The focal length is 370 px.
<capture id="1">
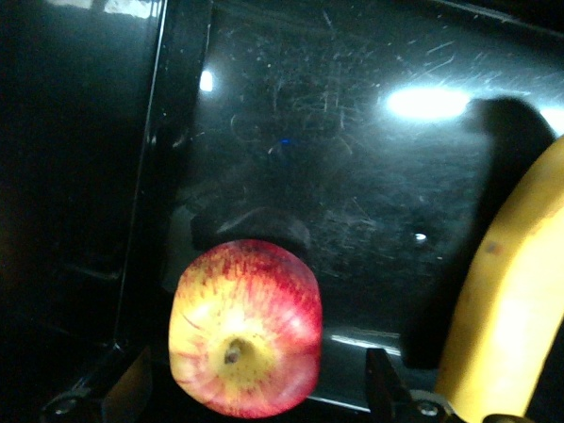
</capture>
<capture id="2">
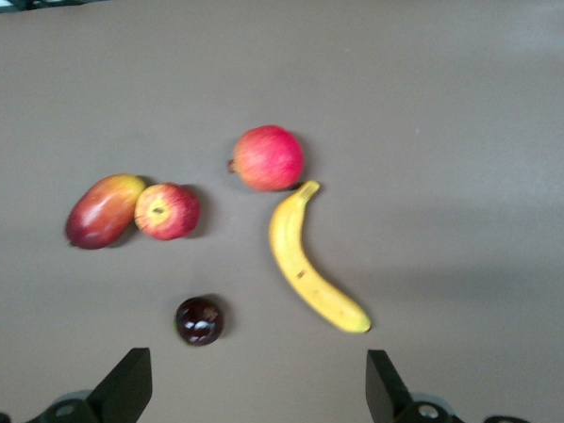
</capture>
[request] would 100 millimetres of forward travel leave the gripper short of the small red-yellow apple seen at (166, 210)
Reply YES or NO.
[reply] YES
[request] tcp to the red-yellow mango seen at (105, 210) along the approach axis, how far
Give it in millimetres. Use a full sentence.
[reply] Measured along the approach axis, the fingertips are short of the red-yellow mango seen at (105, 210) by 279 millimetres.
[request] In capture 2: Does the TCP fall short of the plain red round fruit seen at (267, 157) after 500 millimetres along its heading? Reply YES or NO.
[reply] NO
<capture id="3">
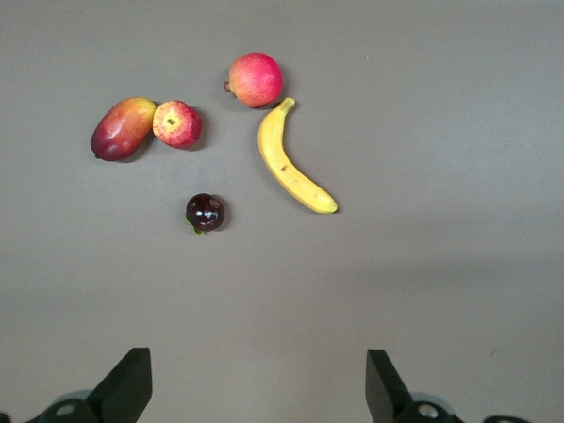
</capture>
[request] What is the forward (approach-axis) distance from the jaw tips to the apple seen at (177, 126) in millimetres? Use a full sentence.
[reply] For the fingertips to be even with the apple seen at (177, 126), the arm must advance 386 millimetres.
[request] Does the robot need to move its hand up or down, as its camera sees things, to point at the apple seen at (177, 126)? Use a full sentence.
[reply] Pointing the TCP at the apple seen at (177, 126) means moving it in the image up.
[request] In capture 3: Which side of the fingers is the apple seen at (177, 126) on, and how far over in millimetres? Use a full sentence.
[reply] The left/right displacement of the apple seen at (177, 126) relative to the tool tip is 143 millimetres left.
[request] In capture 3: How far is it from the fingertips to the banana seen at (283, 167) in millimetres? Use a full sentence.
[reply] Measured at the fingertips, my distance to the banana seen at (283, 167) is 424 millimetres.
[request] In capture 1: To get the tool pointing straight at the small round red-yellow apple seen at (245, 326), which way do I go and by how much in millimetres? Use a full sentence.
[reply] The planar move that aligns the end effector with the small round red-yellow apple seen at (245, 326) is 3 millimetres left and 29 millimetres up.
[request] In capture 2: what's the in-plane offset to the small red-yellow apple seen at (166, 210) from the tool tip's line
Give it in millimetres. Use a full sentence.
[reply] Depth aside, aligning with the small red-yellow apple seen at (166, 210) needs a move of 121 millimetres left and 62 millimetres up.
